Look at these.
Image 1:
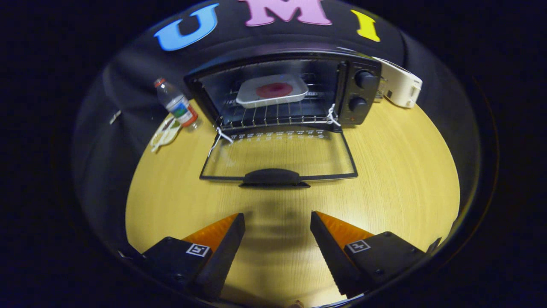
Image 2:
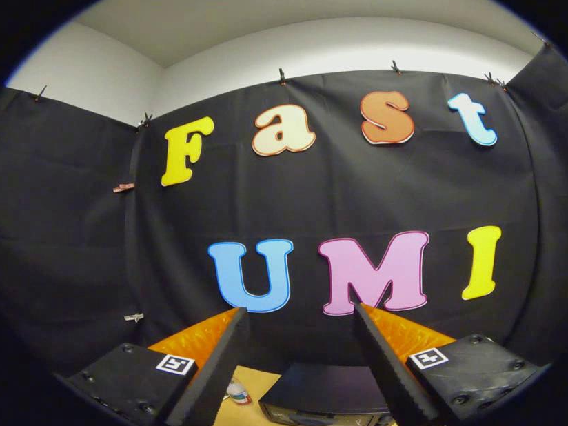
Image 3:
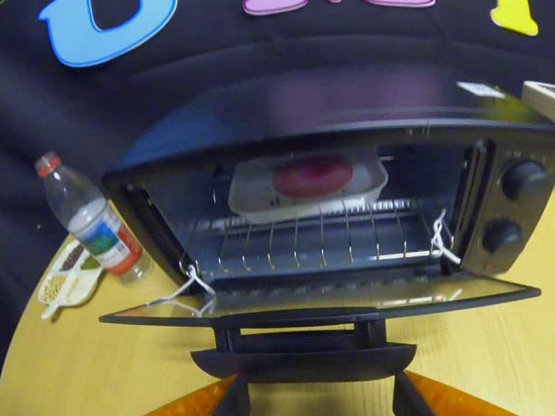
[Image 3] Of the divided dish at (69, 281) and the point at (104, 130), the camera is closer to the divided dish at (69, 281).
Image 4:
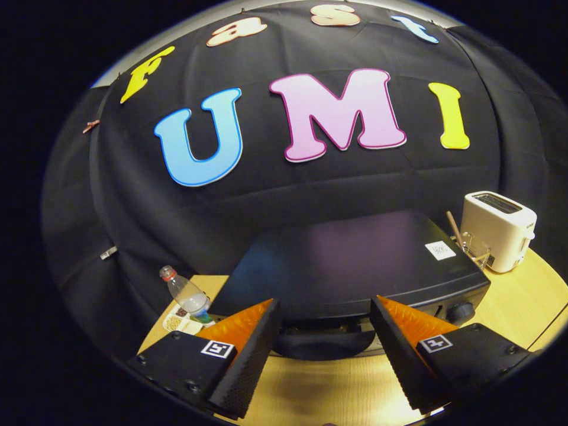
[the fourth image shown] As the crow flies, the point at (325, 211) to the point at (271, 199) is 0.167 meters.
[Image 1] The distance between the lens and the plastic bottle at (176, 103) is 0.207 meters.
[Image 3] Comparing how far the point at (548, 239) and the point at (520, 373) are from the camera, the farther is the point at (548, 239).
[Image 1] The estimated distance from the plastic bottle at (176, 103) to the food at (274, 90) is 0.232 meters.
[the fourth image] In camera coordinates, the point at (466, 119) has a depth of 0.349 meters.
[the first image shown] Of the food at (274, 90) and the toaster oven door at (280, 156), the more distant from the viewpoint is the food.
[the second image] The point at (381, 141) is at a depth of 0.640 meters.
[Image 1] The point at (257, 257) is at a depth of 0.150 meters.
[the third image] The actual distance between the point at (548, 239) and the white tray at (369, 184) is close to 0.230 meters.
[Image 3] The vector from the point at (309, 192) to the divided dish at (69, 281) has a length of 0.346 meters.
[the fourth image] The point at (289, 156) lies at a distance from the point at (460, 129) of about 0.605 meters.
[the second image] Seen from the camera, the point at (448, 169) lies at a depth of 0.559 meters.
